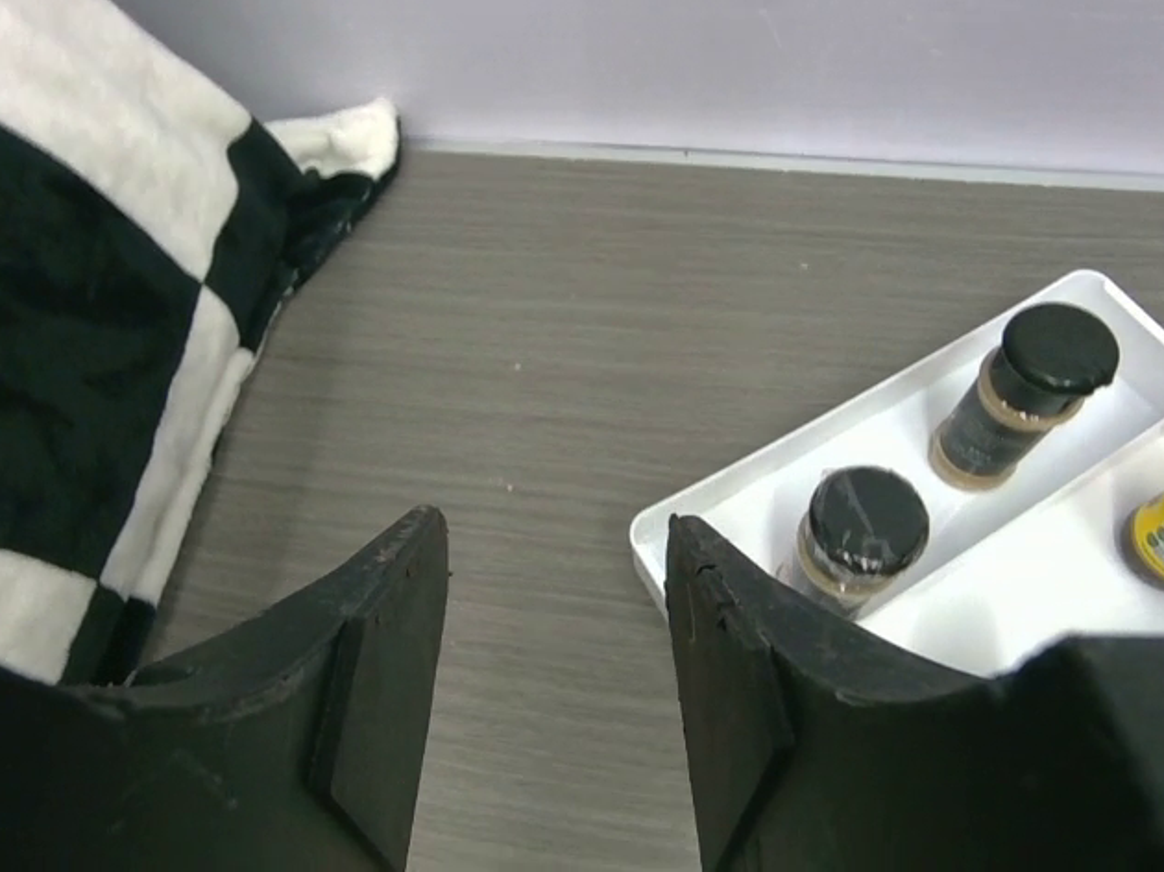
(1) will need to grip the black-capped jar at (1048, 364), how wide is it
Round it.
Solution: around 4 centimetres
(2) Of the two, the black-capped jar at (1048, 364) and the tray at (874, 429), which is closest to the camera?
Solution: the black-capped jar
